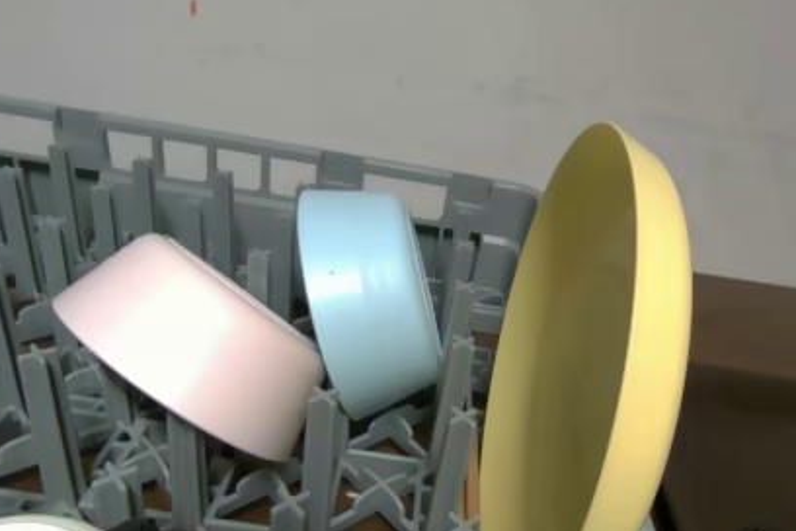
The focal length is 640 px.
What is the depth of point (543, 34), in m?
0.524
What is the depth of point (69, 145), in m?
0.421
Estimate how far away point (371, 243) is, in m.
0.278
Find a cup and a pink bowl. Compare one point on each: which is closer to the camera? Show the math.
Cup: at (365, 280), depth ≈ 27.3 cm
Pink bowl: at (178, 330), depth ≈ 23.4 cm
Compare the depths: 23.4 < 27.3
Answer: pink bowl
